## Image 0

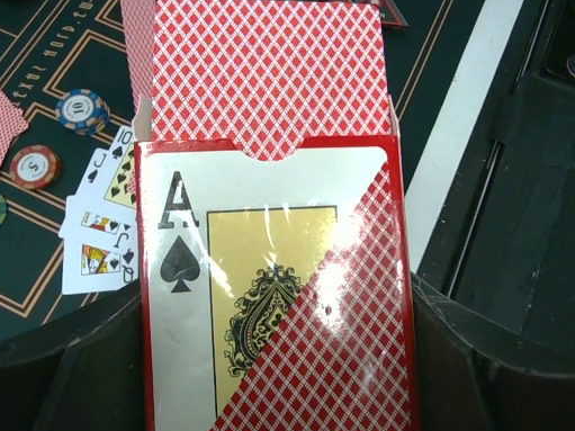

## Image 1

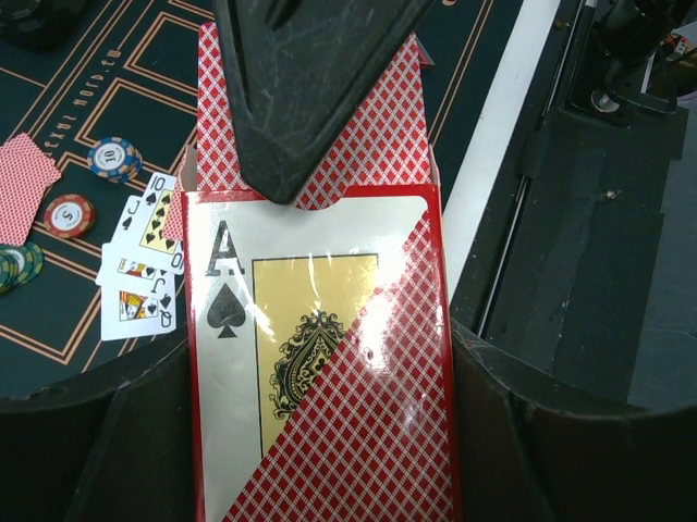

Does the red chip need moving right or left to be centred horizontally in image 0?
Right.
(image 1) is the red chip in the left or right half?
Left.
